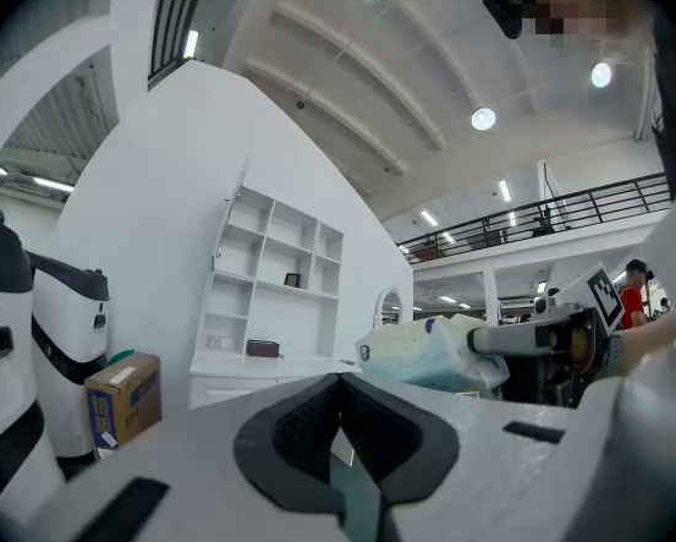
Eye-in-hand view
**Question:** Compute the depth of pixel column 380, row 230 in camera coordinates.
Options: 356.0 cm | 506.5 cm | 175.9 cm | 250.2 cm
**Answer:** 250.2 cm

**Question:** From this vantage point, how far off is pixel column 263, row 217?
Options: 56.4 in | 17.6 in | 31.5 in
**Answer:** 56.4 in

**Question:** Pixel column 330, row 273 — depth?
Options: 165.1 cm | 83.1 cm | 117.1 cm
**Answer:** 165.1 cm

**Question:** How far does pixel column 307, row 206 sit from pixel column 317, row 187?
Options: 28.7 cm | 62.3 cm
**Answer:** 28.7 cm

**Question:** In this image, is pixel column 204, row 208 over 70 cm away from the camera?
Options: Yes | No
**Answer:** Yes

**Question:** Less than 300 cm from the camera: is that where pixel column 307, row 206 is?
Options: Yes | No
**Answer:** Yes

